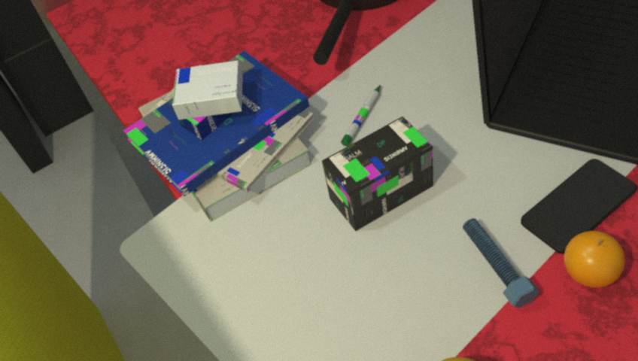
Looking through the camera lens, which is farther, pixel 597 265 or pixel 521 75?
pixel 521 75

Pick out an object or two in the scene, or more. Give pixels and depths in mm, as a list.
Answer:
- phone [578,204]: 826 mm
- marker [360,116]: 962 mm
- book [226,141]: 902 mm
- box [208,90]: 879 mm

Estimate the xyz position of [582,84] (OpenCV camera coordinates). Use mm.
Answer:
(365, -133, 940)

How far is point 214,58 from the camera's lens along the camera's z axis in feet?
3.62

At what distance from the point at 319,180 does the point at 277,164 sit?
6.0 centimetres

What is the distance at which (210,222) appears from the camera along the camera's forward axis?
2.946 feet

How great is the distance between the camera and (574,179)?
0.85 m

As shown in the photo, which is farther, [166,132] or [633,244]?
[166,132]

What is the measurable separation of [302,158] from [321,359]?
0.28m

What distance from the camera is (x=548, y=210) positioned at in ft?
2.71

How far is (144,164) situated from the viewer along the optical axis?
5.298ft

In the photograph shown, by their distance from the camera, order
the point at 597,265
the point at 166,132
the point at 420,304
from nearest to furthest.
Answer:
1. the point at 597,265
2. the point at 420,304
3. the point at 166,132

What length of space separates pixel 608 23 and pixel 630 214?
0.34 metres

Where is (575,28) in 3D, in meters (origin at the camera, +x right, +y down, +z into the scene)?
(0.382, -0.227, 1.013)

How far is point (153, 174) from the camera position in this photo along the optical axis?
5.412ft

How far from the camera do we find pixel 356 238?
2.791 feet

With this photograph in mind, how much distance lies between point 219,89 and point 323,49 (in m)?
0.18

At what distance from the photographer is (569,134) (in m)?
0.89
